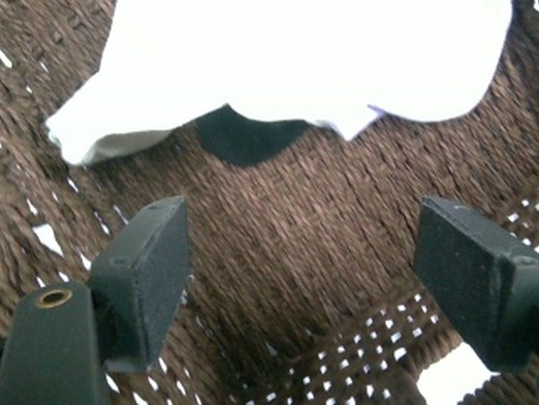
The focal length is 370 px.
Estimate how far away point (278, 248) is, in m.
0.205
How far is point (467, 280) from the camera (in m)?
0.079
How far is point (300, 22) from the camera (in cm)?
17.2
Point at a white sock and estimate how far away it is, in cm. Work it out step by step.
Position in the image: (297, 59)
Edge pixels: (88, 82), (500, 44)
Size in pixels = √((500 − 88)² + (82 − 44)²) = 414 px
True size ≈ 19.1 cm
Depth = focal length × true size / size in pixels = 370 × 19.1 / 414 = 17.1 cm
